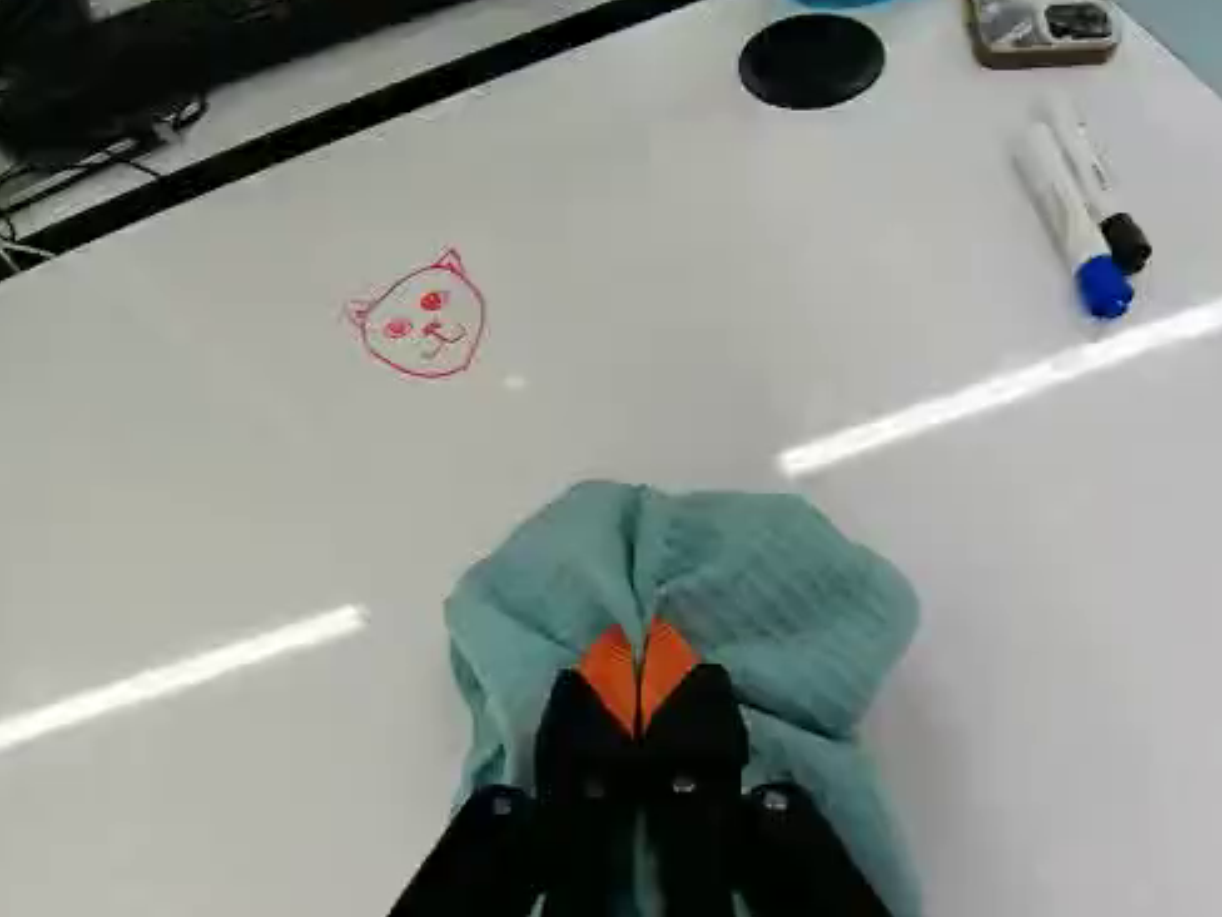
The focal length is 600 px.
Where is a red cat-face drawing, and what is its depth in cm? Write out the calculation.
Position in the image: (419, 319)
Edge pixels: (375, 358), (479, 296)
Apparent size = √((479 − 375)² + (358 − 296)²) = 121 px
True size ≈ 7.0 cm
Distance = focal length × true size / apparent size = 600 × 7.0 / 121 = 34.7 cm
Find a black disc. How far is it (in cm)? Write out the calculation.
Position in the image: (812, 63)
Edge pixels: (739, 61), (885, 61)
Apparent size = 885 − 739 = 146 px
True size ≈ 9.0 cm
Distance = focal length × true size / apparent size = 600 × 9.0 / 146 = 37.0 cm
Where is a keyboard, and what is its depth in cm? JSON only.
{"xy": [276, 26], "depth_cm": 42.2}
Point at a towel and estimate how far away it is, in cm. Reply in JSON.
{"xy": [775, 595], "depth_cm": 19.0}
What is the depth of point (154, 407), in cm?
35.2
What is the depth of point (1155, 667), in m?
0.237
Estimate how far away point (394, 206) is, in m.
0.384
